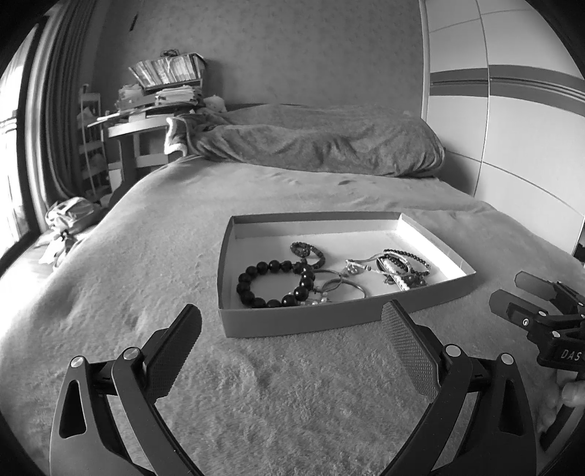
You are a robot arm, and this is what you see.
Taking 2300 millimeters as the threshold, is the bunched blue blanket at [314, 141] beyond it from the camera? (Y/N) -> N
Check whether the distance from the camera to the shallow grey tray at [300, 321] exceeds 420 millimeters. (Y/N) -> N
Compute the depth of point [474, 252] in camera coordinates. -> roughly 332 millimeters
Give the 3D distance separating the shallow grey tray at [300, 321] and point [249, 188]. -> roughly 474 millimeters
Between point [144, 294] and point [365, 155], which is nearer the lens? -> point [144, 294]
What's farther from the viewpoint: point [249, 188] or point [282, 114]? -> point [282, 114]
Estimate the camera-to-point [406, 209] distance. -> roughly 523 millimeters
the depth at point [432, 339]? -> roughly 71 millimeters
